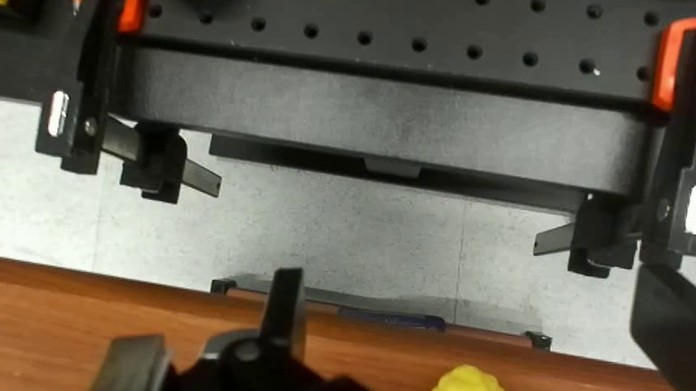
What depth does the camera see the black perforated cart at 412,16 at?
Roughly 28.7 centimeters from the viewpoint.

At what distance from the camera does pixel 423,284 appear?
About 101.0 centimeters.

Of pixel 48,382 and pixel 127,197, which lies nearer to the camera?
Should be pixel 48,382.

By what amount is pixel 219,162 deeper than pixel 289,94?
By about 74.9 centimeters.

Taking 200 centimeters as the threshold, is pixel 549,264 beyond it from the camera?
no

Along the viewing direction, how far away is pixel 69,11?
Looks like 32.1 centimeters.

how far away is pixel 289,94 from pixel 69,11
About 12.5 centimeters.

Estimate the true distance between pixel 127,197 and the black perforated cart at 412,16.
Around 86.2 centimeters.

